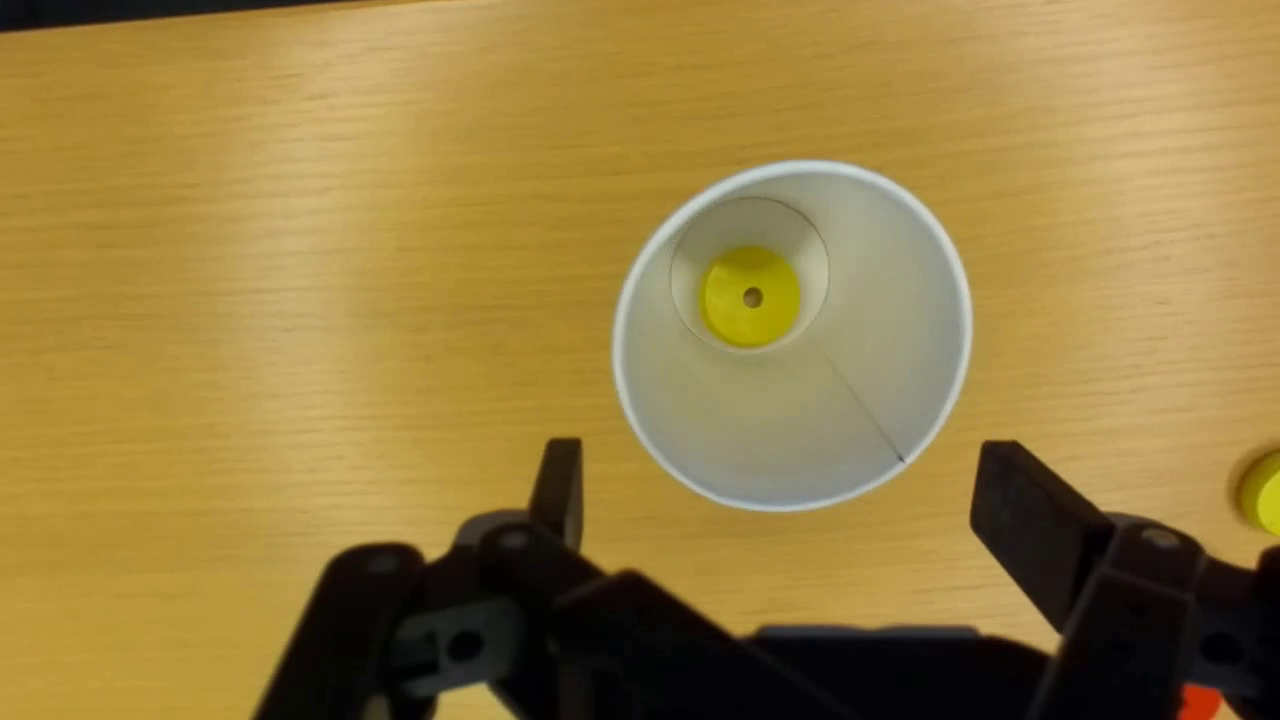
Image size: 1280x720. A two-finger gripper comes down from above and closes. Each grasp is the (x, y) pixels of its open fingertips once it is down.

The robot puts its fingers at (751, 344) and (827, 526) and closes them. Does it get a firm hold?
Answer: Yes

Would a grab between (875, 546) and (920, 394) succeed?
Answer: No

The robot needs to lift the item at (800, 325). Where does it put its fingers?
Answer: [[688, 151], [723, 240]]

